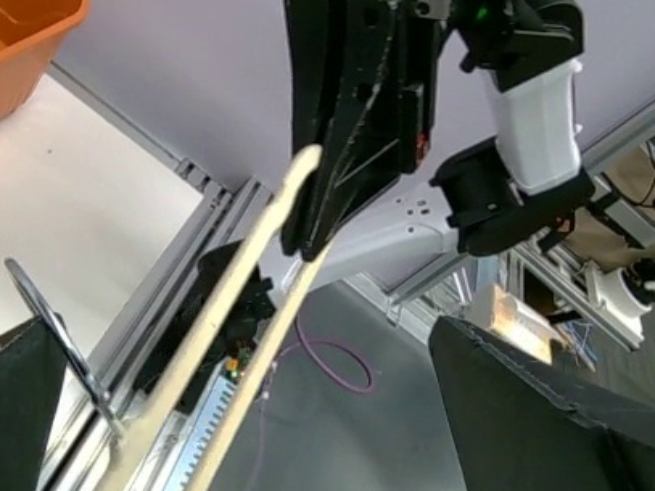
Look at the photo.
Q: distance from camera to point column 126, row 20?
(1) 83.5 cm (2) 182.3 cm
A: 1
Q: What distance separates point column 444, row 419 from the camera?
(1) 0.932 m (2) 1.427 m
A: 1
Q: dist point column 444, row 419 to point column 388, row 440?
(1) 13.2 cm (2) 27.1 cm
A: 1
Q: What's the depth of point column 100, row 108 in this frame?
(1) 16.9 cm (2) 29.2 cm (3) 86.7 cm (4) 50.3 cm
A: 3
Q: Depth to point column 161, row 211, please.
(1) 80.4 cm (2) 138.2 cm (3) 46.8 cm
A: 1
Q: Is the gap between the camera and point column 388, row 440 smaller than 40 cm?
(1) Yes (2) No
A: 2
